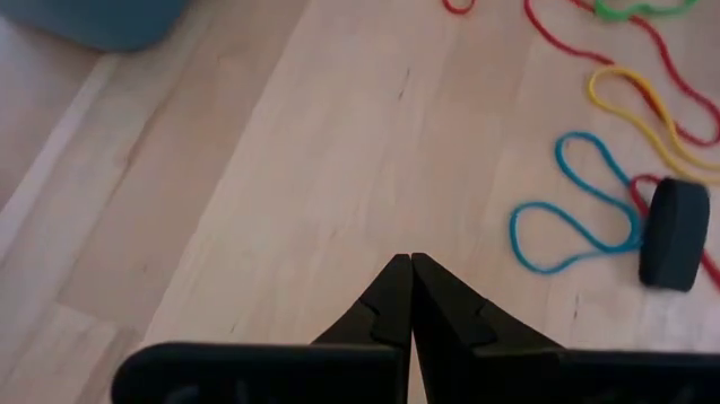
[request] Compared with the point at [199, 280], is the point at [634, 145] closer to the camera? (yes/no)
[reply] no
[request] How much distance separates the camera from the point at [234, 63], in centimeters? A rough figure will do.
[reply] 21 cm
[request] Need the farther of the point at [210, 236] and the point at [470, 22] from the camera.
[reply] the point at [470, 22]
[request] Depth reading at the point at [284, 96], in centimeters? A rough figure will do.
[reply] 21 cm
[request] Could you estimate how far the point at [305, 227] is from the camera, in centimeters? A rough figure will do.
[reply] 19 cm
